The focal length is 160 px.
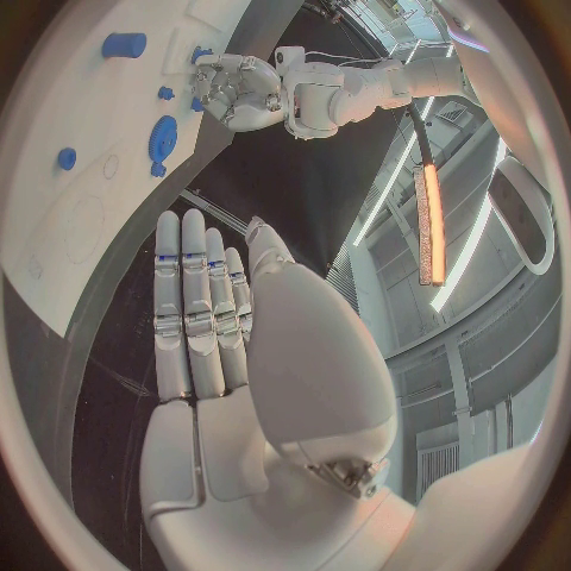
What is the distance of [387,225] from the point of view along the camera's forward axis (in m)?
2.695

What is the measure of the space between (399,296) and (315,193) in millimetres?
2228

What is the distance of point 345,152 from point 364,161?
205mm

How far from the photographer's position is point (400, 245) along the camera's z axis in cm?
246.0

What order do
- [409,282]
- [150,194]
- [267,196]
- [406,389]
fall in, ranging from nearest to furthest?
[150,194], [267,196], [406,389], [409,282]

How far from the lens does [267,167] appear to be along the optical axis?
3.252 feet

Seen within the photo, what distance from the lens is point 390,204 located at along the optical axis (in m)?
2.219

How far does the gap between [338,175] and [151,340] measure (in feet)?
4.938

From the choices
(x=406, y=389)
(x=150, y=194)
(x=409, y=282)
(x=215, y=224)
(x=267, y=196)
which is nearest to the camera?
(x=150, y=194)

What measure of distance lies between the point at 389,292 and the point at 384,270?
1.203 ft

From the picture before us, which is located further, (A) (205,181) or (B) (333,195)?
(B) (333,195)

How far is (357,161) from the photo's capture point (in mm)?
1079

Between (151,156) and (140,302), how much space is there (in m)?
0.703

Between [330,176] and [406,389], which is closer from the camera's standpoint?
[330,176]

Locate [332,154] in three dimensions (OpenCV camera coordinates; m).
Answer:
(0.397, -0.795, 1.027)

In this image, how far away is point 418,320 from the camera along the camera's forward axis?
1915 millimetres

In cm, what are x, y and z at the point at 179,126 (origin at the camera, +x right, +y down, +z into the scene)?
(-18.3, -23.0, 20.2)

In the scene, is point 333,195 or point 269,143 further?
point 333,195

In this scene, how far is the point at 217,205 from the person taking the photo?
0.975m

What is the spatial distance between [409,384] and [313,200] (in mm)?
2454

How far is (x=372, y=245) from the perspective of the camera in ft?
9.718

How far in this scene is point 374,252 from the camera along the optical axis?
2.907m

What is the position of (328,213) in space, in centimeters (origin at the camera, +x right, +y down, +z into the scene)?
(40.7, -47.8, 125.5)
